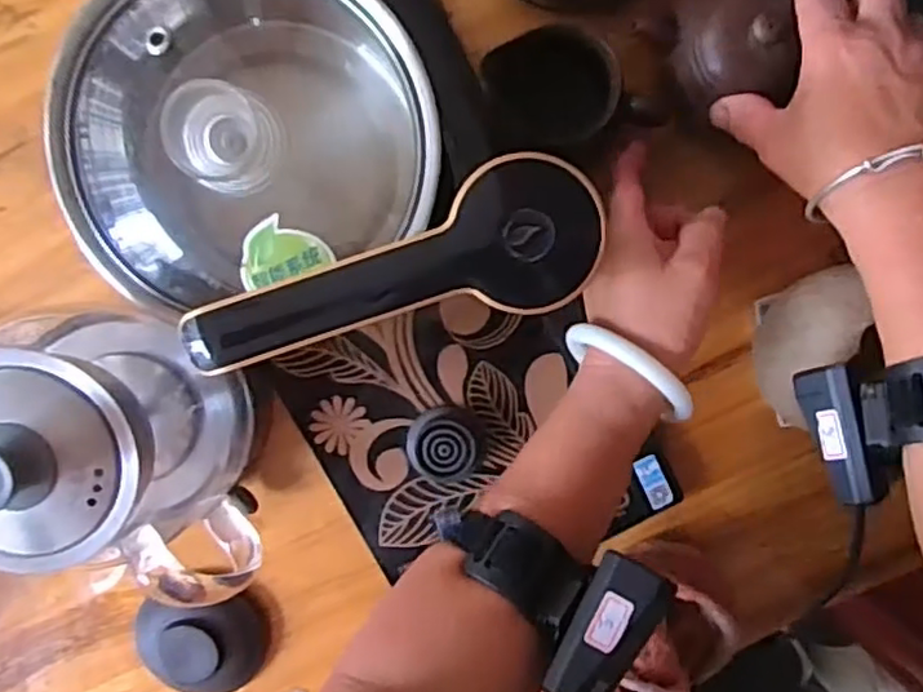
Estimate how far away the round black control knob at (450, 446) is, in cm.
46.6
